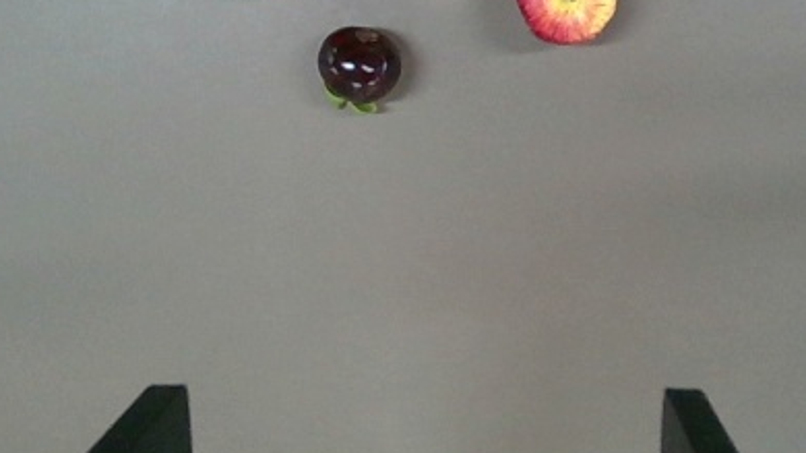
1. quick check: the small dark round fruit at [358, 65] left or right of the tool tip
left
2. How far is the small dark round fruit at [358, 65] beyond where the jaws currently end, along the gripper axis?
42.6 cm
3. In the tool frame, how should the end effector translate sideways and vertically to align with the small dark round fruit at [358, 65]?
left by 7.5 cm / up by 7.0 cm
